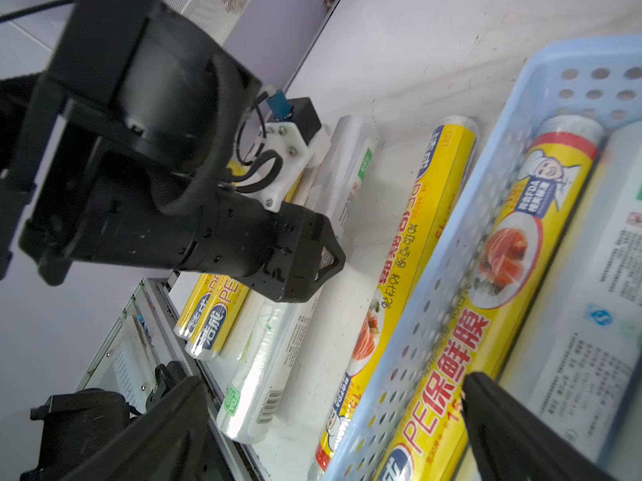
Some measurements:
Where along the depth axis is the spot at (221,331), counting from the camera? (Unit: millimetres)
about 340 millimetres
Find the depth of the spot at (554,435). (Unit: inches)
about 2.3 inches
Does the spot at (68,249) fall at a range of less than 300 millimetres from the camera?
yes
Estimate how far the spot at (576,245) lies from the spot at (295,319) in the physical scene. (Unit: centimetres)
about 21.4 centimetres
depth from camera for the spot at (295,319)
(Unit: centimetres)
about 25.7 centimetres
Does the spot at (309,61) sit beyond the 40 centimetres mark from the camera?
yes
